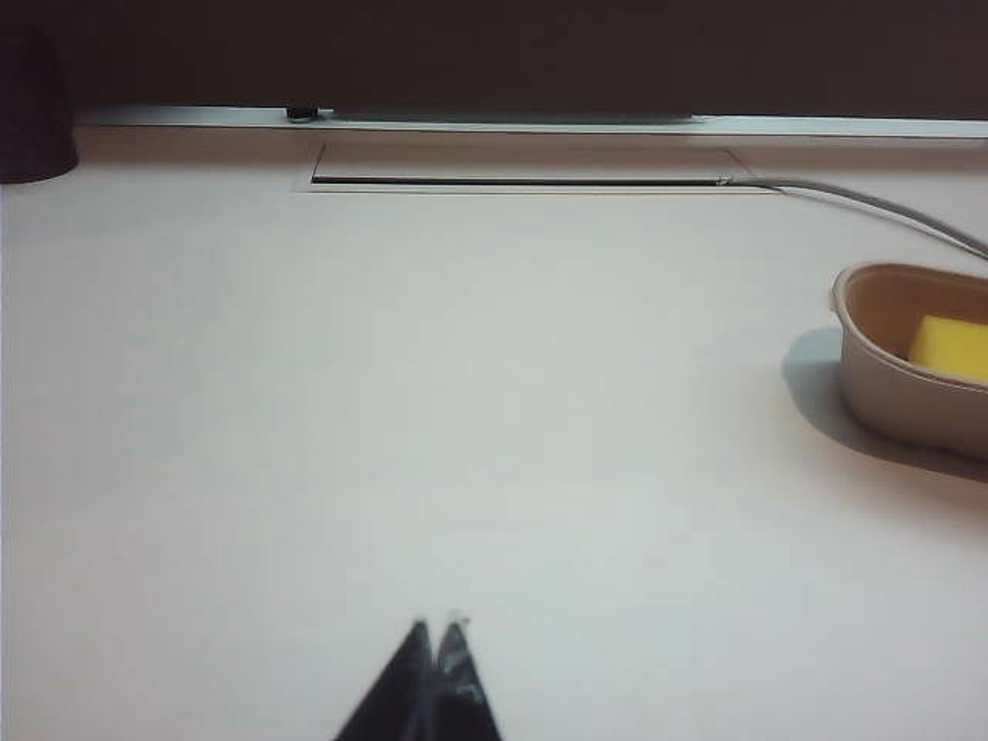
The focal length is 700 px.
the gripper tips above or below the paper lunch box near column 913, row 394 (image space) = below
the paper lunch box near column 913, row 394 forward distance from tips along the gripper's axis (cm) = 20
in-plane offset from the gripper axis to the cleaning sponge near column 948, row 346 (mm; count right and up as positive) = (213, -70)
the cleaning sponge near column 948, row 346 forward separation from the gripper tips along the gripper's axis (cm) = 23
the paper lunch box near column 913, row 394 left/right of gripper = right
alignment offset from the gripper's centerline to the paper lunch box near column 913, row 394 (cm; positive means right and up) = (18, -7)
